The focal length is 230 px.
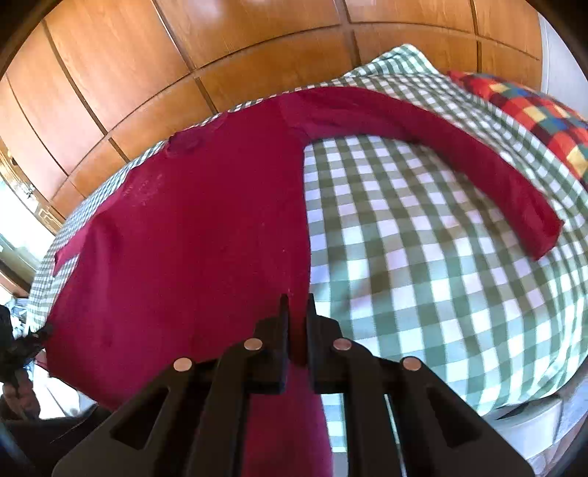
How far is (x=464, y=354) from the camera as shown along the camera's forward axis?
109mm

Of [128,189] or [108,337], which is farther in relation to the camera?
[128,189]

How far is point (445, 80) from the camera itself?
32.0cm

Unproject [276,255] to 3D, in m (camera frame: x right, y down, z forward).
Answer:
(-0.014, 0.005, 0.169)

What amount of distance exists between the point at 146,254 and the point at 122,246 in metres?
0.065

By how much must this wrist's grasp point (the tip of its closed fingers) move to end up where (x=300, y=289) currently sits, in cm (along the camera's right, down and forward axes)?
(0.2, -1.1, 1.0)

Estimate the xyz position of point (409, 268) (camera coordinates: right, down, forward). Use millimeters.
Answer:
(86, 15, 156)

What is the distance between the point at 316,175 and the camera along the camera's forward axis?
0.797 ft

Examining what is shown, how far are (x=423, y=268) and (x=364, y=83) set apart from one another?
0.440m

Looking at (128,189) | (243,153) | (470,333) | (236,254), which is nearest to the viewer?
(470,333)

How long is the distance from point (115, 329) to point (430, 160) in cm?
39.8

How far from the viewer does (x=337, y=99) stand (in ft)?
0.883

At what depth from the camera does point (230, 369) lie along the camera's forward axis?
64 millimetres

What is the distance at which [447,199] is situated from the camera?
0.180 metres

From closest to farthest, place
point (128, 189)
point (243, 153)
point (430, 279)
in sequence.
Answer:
point (430, 279) → point (243, 153) → point (128, 189)

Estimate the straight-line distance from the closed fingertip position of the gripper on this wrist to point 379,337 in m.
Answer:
0.059

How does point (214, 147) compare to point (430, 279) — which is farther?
point (214, 147)

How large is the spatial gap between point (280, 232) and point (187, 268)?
0.311 ft

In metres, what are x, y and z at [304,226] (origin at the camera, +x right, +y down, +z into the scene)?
(0.007, -0.017, 0.177)

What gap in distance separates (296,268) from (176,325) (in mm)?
116

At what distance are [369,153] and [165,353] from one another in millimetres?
296

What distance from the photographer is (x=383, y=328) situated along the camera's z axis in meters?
0.139

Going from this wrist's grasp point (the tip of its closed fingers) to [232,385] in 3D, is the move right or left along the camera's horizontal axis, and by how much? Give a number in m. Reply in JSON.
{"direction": "left", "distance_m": 0.020}

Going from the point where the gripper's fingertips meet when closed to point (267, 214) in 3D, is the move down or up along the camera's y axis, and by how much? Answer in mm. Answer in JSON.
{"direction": "up", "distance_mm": 66}

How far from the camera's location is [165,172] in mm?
324

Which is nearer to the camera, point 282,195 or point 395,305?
point 395,305

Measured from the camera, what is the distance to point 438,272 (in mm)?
146
